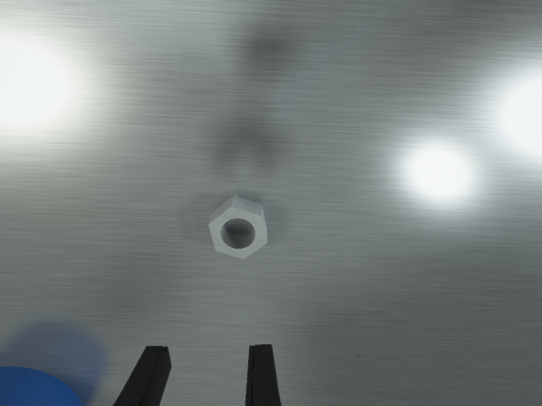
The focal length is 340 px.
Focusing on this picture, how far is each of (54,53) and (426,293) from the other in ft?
0.905

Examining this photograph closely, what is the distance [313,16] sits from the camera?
17.0 cm

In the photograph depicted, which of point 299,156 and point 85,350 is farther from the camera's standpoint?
point 85,350

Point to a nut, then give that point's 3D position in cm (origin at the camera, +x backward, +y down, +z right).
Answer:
[234,240], at (-21.3, 2.4, -2.3)

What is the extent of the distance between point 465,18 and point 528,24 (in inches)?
1.33

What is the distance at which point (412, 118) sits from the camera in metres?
0.191

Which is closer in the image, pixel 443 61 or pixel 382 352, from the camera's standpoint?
pixel 443 61

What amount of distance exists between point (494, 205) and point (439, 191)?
0.127 ft

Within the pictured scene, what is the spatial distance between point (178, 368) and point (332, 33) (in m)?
0.264

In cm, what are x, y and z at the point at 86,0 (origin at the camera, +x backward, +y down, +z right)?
(-16.5, -10.0, -9.1)

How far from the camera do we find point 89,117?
0.188 m

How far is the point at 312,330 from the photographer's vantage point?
10.05 inches

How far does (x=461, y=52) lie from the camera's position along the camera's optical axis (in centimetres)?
17.8

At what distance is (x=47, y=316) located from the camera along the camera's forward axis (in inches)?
9.69

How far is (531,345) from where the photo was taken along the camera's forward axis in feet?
0.870

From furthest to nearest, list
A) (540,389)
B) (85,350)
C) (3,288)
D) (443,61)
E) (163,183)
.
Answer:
(540,389), (85,350), (3,288), (163,183), (443,61)

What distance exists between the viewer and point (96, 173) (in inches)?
7.95

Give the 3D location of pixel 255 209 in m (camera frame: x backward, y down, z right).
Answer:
(-0.201, 0.004, -0.009)
